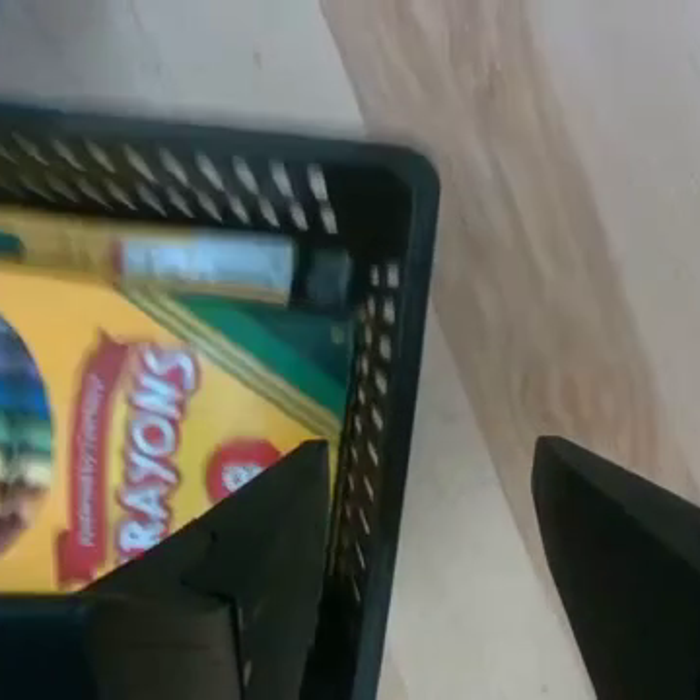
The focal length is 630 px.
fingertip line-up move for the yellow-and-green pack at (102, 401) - 6.9 centimeters to the left; 0.1 centimeters up
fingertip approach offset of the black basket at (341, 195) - 2.2 centimeters
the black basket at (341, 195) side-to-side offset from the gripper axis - 1.8 centimeters to the left
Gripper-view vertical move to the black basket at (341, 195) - Up
